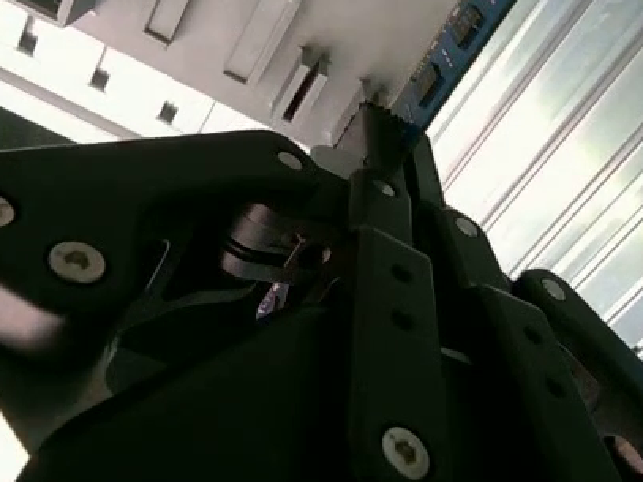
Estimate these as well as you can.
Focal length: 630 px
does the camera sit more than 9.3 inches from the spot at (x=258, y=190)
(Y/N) N.
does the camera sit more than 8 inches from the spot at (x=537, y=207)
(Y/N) Y.
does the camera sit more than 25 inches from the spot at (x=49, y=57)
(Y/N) N.
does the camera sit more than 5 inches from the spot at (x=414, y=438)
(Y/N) N.
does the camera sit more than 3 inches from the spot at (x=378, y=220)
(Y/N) Y.
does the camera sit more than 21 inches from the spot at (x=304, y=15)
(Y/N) N.
